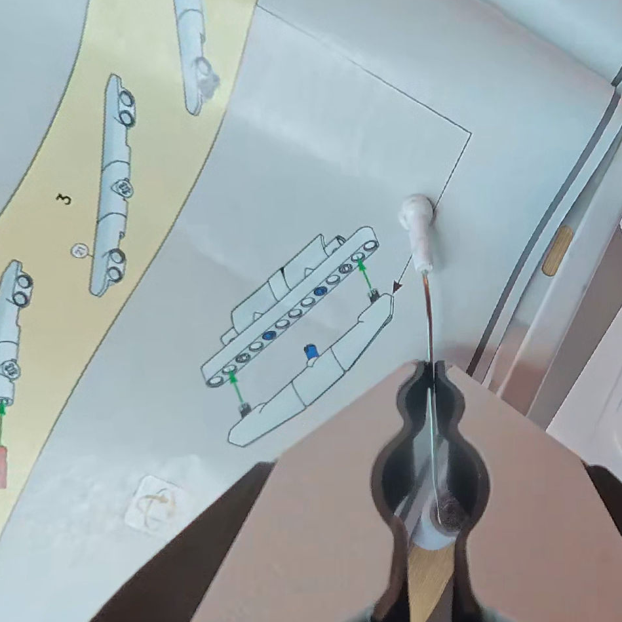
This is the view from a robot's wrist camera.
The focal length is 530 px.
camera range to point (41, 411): 164 millimeters.
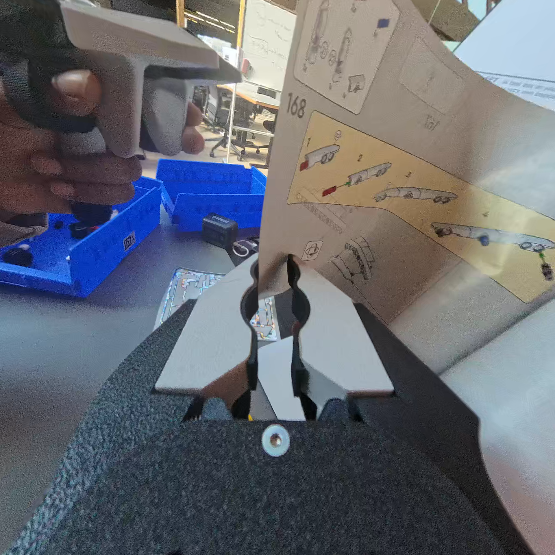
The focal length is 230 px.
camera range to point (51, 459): 231 millimeters.
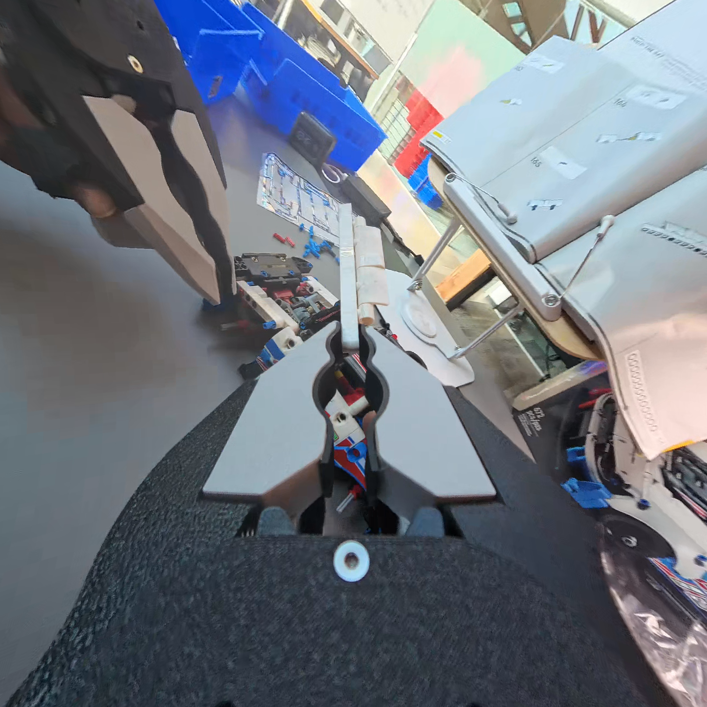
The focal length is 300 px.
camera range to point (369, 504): 206 millimeters.
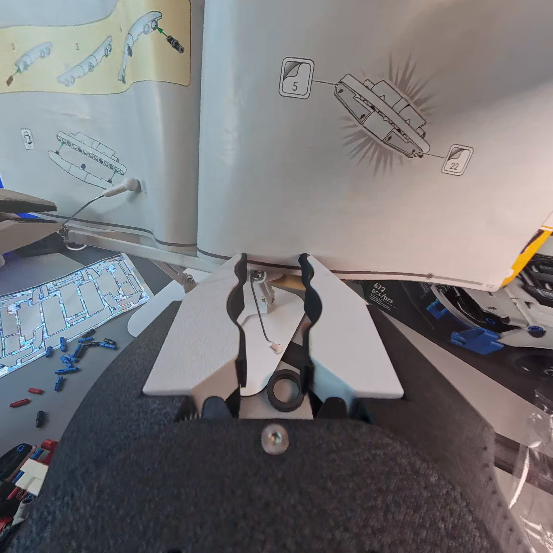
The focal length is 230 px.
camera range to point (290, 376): 268 millimeters.
